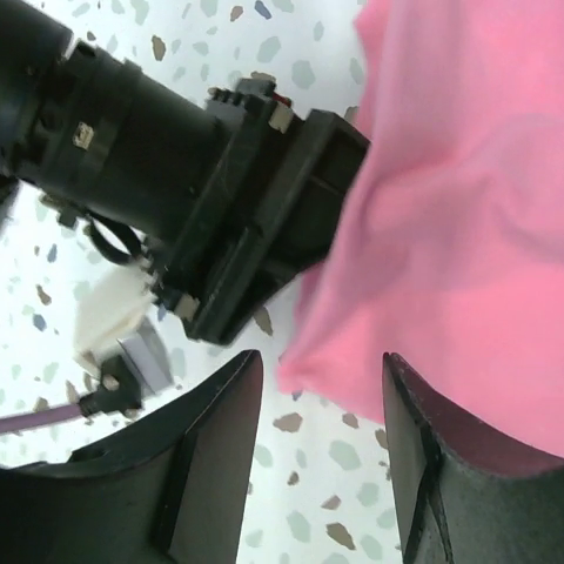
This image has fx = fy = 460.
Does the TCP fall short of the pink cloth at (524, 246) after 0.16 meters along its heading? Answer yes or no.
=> No.
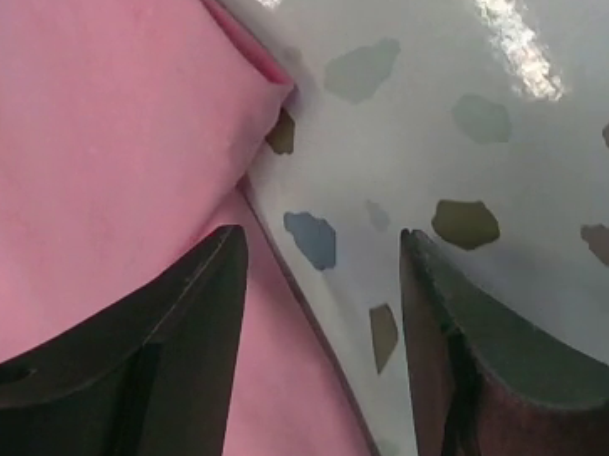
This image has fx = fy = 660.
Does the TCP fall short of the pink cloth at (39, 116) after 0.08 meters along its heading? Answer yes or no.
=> No.
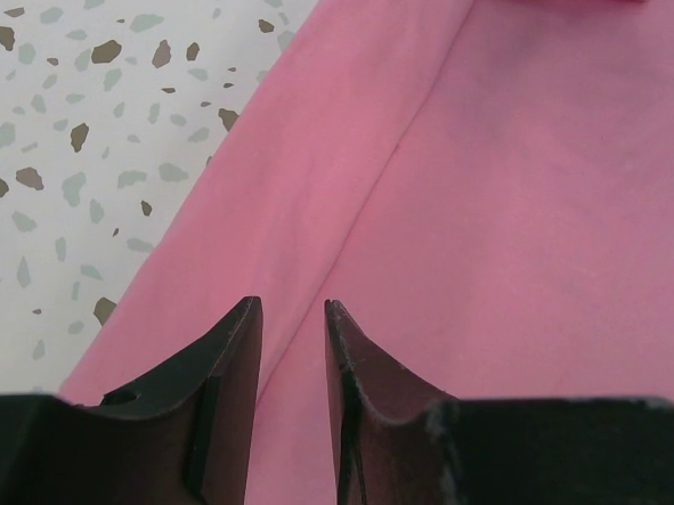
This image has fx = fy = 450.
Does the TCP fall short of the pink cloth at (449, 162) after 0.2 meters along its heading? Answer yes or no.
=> No.
